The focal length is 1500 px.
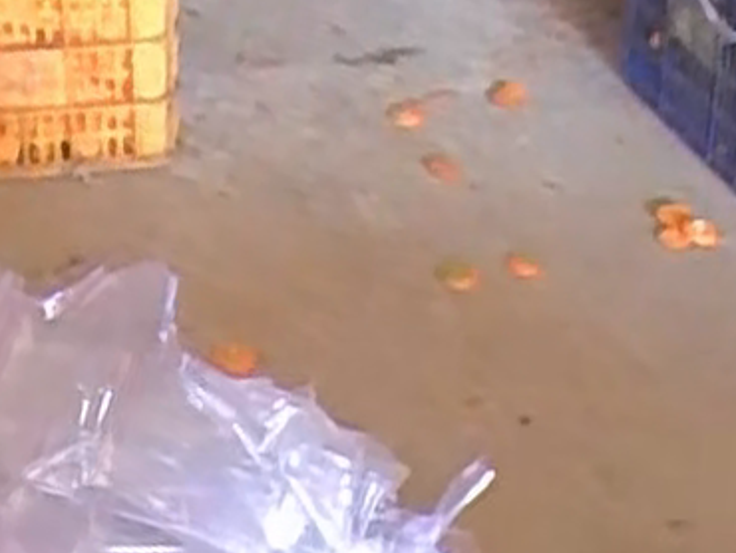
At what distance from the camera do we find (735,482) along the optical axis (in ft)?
4.108

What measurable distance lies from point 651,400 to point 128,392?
64.2 cm

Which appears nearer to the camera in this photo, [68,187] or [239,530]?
[239,530]

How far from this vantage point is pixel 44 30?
4.969 ft

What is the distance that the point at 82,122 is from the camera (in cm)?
155.0

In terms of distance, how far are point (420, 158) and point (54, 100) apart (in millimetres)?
385

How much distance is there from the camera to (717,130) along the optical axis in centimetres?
147.4

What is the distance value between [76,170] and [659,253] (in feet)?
1.977

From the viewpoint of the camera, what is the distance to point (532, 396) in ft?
4.240

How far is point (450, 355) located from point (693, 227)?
29.4 cm

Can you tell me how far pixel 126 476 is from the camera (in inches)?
30.95

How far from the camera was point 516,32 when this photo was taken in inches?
69.58

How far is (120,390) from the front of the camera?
2.540 feet

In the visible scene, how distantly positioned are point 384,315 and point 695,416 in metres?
0.304

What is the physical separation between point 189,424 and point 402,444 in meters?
0.584

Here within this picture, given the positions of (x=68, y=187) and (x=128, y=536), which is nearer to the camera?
(x=128, y=536)

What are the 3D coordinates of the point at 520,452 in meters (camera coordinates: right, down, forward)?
(0.126, 0.146, 1.253)

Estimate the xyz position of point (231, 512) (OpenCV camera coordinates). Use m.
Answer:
(-0.070, 0.121, 0.771)

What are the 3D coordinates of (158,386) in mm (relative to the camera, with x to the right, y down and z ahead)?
(-107, 56, 758)

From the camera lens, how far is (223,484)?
0.772 metres
